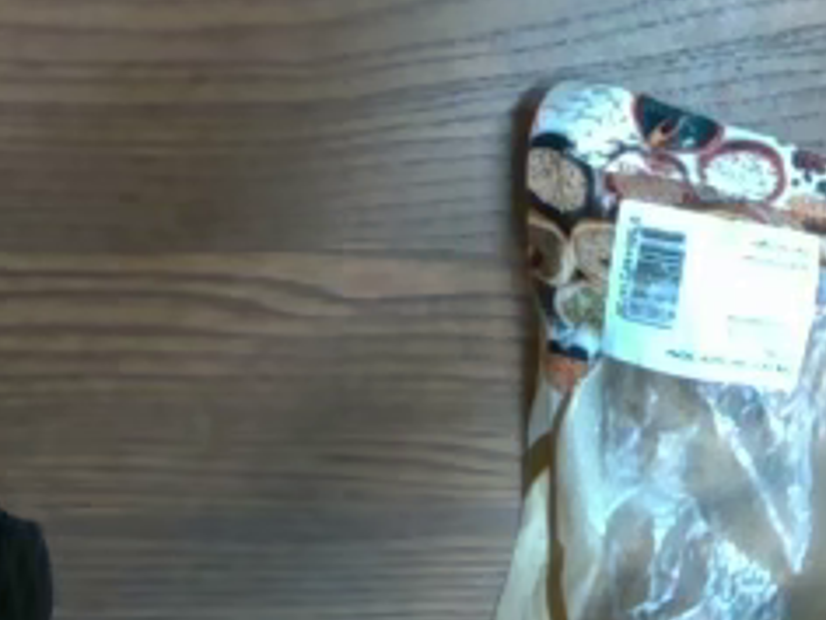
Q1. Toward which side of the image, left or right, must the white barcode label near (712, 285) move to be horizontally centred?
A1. left

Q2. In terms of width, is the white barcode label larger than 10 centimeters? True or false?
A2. false

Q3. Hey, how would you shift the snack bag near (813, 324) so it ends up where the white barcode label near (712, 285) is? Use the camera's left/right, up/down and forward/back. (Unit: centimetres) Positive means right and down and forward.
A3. [-2.4, -0.9, -0.1]

